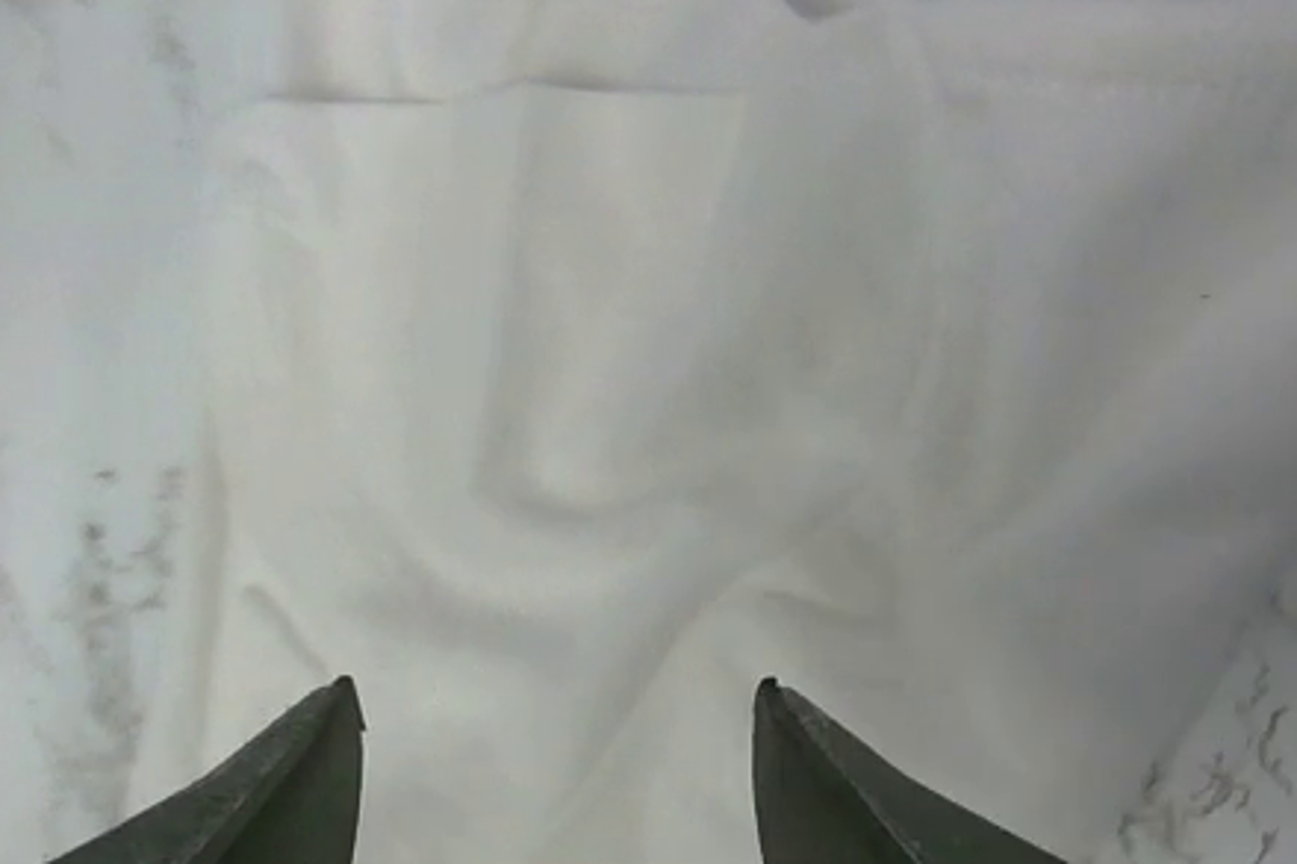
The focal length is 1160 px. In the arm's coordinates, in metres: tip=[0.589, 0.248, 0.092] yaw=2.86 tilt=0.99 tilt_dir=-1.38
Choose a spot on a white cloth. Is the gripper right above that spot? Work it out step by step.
White cloth: pixel (977, 228)
Where the gripper would land: (783, 661)
Gap right in the image ~ 0.036 m
Gap up in the image ~ 0.071 m
Image right, in the arm's axes = (cos(yaw), sin(yaw)) = (cos(2.86), sin(2.86)) = (-0.961, 0.278)
Image up, in the arm's axes = (-sin(yaw), cos(yaw)) = (-0.278, -0.961)
Move = gap right * image right + gap up * image up = 0.036 * (-0.961, 0.278) + 0.071 * (-0.278, -0.961) = (-0.054, -0.058) m
Target = tip + move = (0.589, 0.248) + (-0.054, -0.058) = (0.535, 0.190) m
Length of the move = sqrt((-0.054)**2 + (-0.058)**2) = 0.079 m
Lined up (within 0.02 m)? 0.079 >= 0.02, so no
